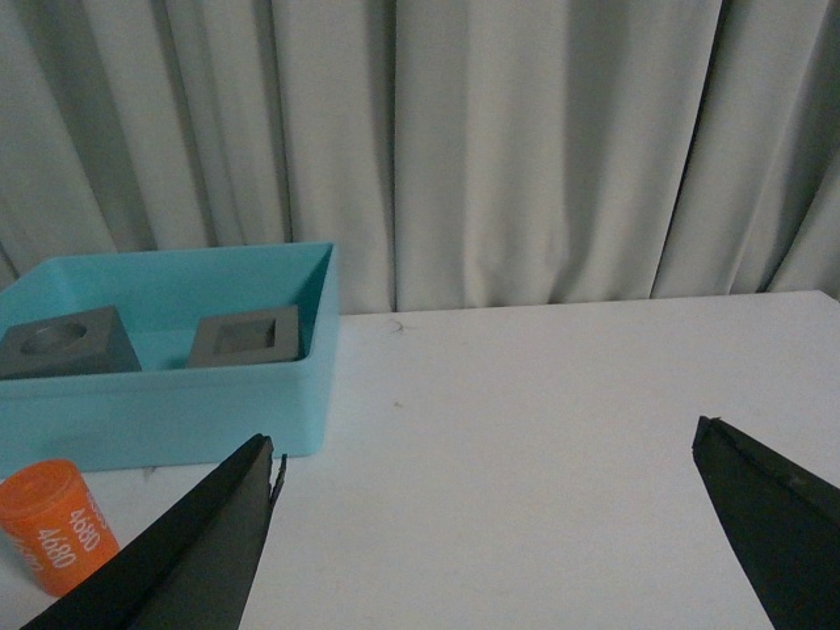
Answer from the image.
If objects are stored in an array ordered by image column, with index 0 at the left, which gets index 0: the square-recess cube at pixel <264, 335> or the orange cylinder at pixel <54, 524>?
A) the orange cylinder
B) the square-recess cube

A) the orange cylinder

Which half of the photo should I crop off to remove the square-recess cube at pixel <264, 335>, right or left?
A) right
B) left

B) left

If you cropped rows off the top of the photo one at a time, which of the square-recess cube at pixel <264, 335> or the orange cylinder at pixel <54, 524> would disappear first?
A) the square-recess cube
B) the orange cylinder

A) the square-recess cube

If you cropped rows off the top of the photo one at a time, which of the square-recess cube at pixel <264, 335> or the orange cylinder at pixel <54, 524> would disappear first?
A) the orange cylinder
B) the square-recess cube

B) the square-recess cube

